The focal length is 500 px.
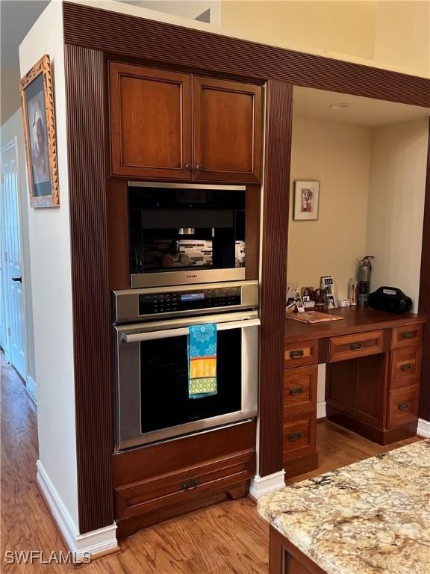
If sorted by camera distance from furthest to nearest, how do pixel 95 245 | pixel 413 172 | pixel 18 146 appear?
1. pixel 18 146
2. pixel 413 172
3. pixel 95 245

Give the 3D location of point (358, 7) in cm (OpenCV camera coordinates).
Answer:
(99, -193, 344)

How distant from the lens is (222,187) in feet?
7.87

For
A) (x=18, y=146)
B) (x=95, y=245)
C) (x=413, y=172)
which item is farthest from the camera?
(x=18, y=146)

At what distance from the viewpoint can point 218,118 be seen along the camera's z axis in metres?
2.34

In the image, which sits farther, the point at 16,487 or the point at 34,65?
the point at 16,487

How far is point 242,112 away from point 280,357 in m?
1.26

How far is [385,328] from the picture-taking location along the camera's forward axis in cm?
317

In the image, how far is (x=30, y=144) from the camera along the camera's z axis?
7.95 ft

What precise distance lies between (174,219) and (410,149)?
201 cm

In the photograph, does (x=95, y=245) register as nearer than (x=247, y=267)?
Yes

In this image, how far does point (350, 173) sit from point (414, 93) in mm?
764

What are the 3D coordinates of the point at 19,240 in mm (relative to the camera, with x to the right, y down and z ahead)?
(-1663, -396, 4219)

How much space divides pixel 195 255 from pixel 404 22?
234 centimetres

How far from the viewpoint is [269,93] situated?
2436mm

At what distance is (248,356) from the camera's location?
2539 millimetres

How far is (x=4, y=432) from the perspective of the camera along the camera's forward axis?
3.57 m

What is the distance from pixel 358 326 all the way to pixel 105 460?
1.69 m

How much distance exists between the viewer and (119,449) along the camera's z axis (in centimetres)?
223

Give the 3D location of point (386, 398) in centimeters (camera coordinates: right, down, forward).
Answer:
(114, 74, 331)

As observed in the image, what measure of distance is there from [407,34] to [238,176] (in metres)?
1.91

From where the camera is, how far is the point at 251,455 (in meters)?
2.65
